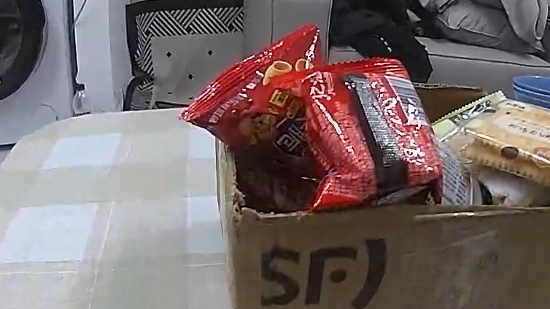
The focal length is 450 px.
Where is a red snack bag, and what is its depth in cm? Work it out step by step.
Position in the image: (232, 108)
Edges: (216, 137), (318, 35)
Size in pixels = √((318 - 216)² + (137 - 35)²) = 144 px
True size ≈ 8.3 cm
Distance = focal length · true size / size in pixels = 450 · 8.3 / 144 = 25.9 cm
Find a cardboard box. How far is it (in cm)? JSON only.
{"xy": [354, 289], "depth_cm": 24.3}
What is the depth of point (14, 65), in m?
1.576
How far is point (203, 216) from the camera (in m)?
0.447
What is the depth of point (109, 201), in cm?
45.5
